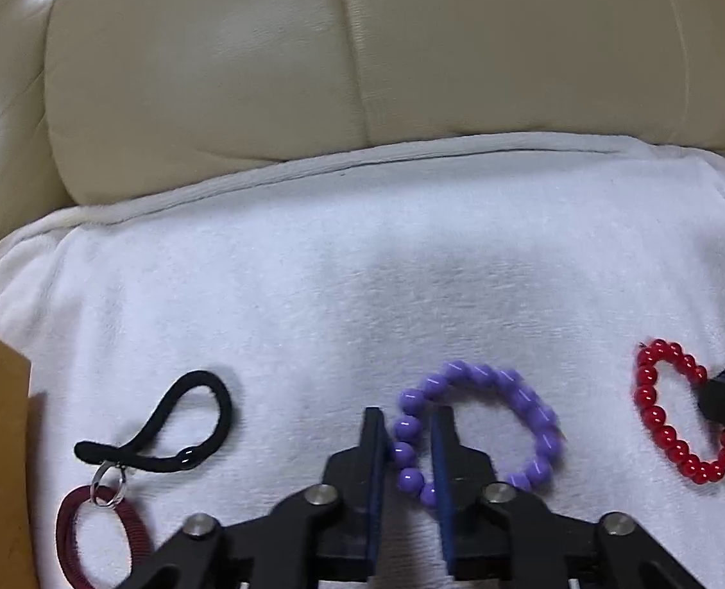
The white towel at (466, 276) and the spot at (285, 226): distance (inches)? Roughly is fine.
It comes to 4 in.
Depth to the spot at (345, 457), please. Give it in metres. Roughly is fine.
About 0.10 m from the camera.
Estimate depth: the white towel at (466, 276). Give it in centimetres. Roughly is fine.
That's 16 cm.
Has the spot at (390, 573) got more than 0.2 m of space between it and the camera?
no
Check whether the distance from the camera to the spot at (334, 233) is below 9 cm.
no
